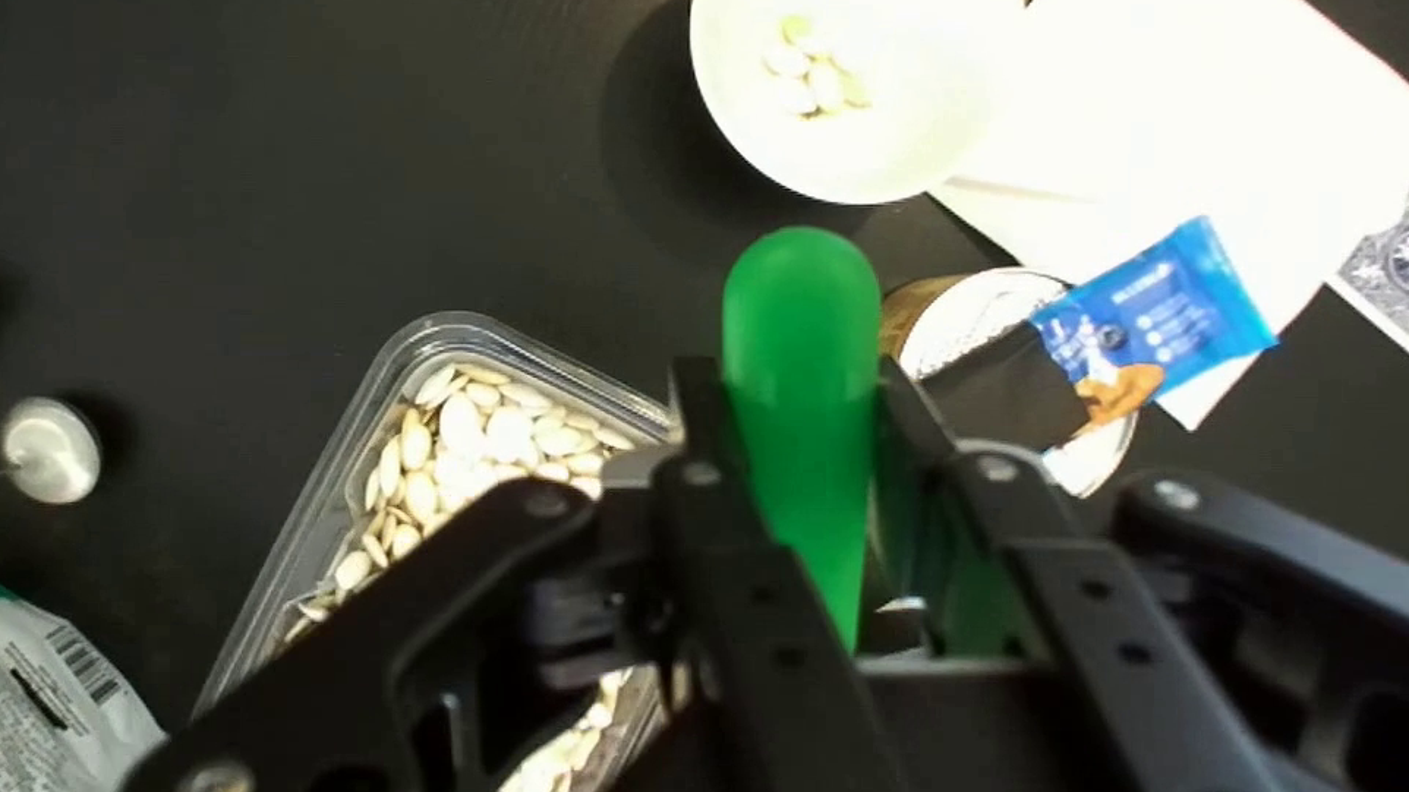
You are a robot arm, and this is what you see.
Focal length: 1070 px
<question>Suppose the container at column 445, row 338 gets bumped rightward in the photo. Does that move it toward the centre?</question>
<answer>yes</answer>
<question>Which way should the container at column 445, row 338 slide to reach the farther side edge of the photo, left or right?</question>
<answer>right</answer>
